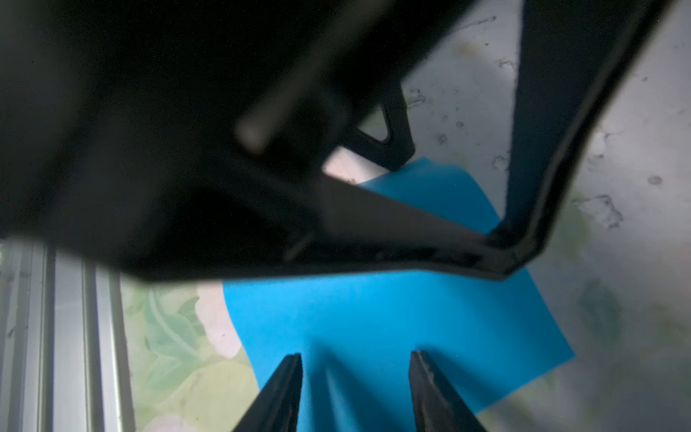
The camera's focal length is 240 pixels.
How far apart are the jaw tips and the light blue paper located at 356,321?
around 0.7 inches
